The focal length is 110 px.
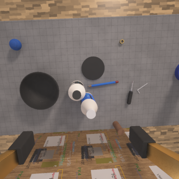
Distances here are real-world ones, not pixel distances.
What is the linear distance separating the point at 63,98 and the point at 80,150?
0.507 m

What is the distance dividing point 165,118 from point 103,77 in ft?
1.227

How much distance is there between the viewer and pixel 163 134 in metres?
1.467

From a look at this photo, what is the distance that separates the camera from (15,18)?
1.008 m

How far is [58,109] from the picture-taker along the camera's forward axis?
0.506 metres

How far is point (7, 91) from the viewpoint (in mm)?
463

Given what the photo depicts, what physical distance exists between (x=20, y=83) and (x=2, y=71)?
84mm

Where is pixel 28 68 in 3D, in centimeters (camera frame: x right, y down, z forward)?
(-26.4, -9.3, 45.2)

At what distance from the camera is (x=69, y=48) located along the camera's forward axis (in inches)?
17.94

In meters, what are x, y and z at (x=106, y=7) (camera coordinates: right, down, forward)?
(0.157, -0.800, 1.086)

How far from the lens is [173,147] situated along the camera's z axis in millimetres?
1528

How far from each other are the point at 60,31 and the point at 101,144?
2.675 feet

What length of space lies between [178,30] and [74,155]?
2.922 ft

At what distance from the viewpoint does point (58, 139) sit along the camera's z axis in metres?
0.926

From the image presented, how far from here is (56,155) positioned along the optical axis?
2.482ft

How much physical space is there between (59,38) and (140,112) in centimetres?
50.0

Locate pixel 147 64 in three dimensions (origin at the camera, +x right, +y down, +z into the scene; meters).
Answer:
(0.254, -0.110, 0.508)

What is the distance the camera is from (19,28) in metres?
0.418
